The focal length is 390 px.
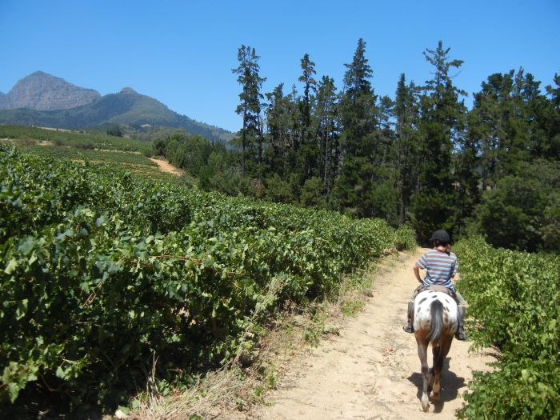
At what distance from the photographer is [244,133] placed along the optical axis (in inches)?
2073

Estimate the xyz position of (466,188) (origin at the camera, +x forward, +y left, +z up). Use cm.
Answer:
(4084, -1946, 225)

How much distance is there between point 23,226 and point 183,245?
1871mm

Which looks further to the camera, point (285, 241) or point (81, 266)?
point (285, 241)

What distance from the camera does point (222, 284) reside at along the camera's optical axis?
5031mm

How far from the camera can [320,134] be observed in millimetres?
55781

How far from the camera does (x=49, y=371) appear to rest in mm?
3594

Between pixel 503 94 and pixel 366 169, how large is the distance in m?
19.8

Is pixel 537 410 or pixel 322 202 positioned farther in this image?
pixel 322 202

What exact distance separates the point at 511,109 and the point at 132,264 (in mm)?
52059

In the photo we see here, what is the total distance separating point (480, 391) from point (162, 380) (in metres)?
3.29

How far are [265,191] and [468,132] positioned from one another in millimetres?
23581

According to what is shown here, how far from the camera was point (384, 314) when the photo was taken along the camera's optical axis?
909cm

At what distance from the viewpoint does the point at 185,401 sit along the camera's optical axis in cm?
395

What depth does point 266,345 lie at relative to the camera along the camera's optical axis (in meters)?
5.88

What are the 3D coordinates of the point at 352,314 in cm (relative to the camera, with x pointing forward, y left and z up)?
(853, -158, -228)

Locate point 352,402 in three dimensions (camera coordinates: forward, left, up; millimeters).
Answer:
(4828, -891, -2374)

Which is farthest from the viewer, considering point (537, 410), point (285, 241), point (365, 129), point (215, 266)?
point (365, 129)

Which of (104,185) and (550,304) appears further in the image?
(104,185)

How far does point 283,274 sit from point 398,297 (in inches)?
221

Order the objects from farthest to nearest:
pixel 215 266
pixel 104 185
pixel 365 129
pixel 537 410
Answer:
pixel 365 129
pixel 104 185
pixel 215 266
pixel 537 410

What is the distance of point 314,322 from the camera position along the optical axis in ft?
24.6

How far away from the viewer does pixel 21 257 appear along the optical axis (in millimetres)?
2998
